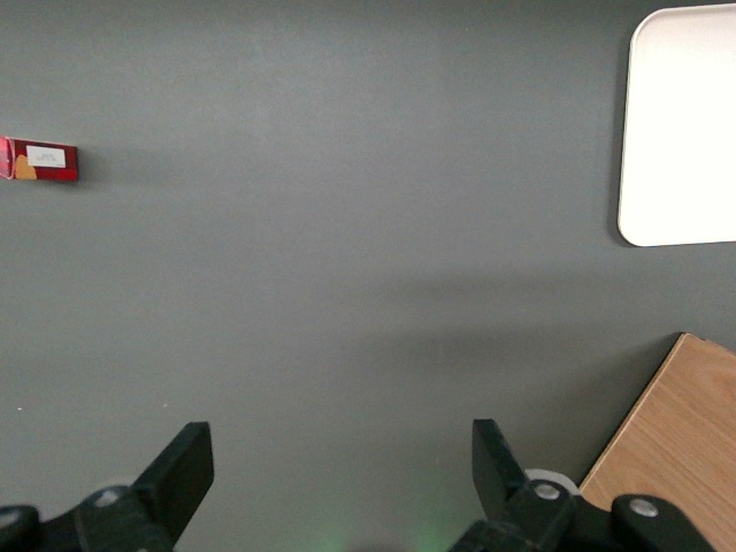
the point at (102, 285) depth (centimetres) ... 57
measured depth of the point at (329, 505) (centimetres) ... 66
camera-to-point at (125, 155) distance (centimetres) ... 54
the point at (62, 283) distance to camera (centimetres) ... 57
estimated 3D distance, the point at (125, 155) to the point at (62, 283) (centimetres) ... 19
